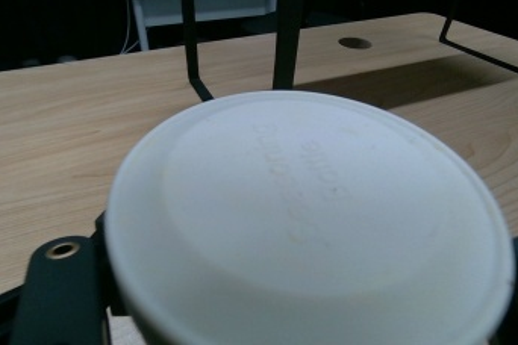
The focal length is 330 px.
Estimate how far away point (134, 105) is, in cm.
38.8
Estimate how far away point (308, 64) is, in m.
0.495
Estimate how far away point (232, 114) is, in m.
0.098
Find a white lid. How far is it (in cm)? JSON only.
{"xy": [312, 224], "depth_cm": 7.0}
